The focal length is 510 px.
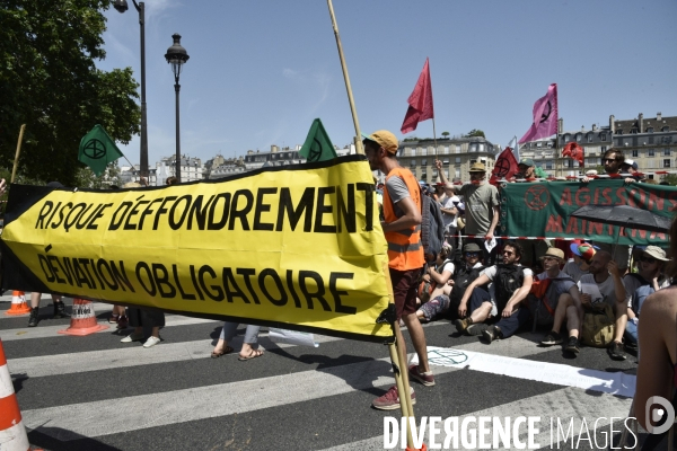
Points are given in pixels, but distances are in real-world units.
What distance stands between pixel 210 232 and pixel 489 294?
4.58m

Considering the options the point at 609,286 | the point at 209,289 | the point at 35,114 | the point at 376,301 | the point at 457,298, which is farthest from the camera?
the point at 35,114

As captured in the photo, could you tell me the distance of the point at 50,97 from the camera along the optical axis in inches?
771

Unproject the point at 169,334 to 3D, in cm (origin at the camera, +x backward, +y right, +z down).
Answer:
(-665, -222, 143)

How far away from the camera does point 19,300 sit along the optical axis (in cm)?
839

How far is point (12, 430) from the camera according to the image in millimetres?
2887

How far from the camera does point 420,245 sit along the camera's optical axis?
4.05m

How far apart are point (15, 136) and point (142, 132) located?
7.86 m

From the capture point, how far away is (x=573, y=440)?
131 inches

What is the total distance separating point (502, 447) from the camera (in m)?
3.27

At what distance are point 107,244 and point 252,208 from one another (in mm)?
1223

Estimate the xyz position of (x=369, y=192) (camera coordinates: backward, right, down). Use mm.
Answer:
(-2391, 147, -157)

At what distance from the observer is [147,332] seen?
20.5ft

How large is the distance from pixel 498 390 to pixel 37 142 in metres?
20.6

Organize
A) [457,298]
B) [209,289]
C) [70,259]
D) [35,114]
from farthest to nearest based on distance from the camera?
[35,114] > [457,298] > [70,259] > [209,289]

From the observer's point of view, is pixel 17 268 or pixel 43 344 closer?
pixel 17 268

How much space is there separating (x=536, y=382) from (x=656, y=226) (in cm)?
226

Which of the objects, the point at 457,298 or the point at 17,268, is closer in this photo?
the point at 17,268

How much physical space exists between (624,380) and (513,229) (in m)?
4.56

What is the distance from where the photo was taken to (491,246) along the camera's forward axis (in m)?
8.09

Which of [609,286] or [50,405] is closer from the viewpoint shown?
[50,405]

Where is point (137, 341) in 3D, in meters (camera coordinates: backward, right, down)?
(-6.36, -2.53, 1.45)

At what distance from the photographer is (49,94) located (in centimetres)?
1950
